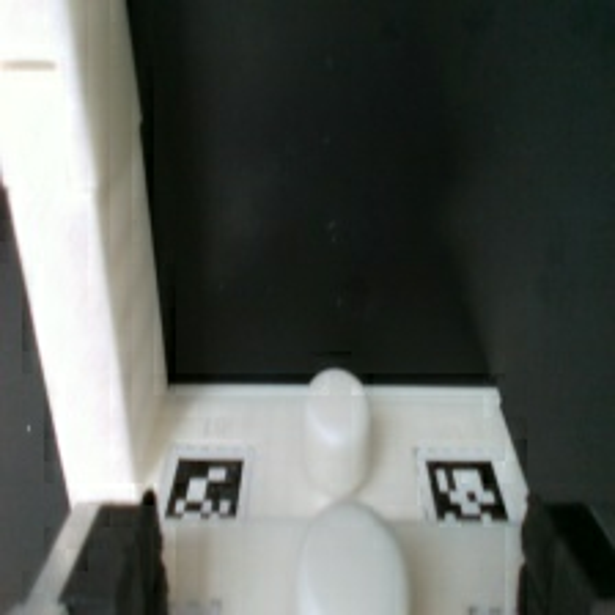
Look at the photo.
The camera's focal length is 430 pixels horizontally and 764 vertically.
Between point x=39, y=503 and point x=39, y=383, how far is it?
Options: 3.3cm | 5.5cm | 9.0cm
3.3cm
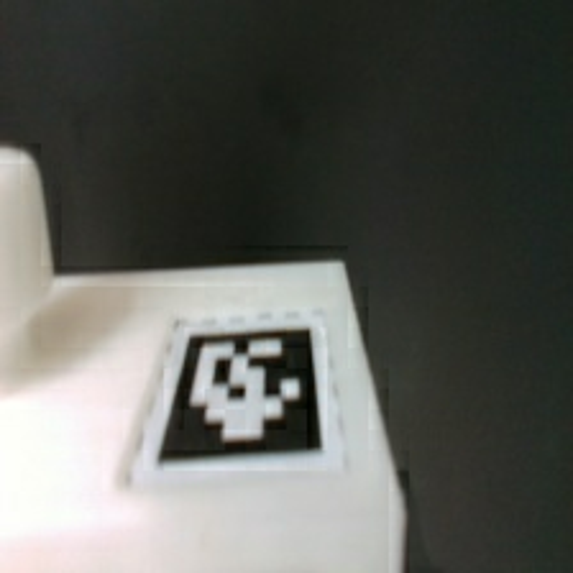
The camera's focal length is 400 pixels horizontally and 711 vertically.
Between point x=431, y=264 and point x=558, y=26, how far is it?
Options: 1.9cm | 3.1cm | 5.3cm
5.3cm
